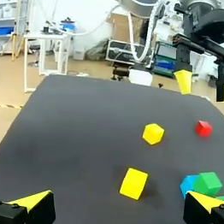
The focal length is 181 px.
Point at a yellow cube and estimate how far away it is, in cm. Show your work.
Location: (133, 183)
Endpoints: (123, 180), (144, 187)
Span in pixels = sqrt((144 - 123)**2 + (187 - 180)**2) = 22 px
Actual span ~ 3.0 cm
Distance = focal length * actual span / span in pixels = 181 * 3.0 / 22 = 24.7 cm
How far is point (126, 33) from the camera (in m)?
3.59
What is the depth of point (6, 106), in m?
1.72
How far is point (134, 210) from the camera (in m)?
0.24
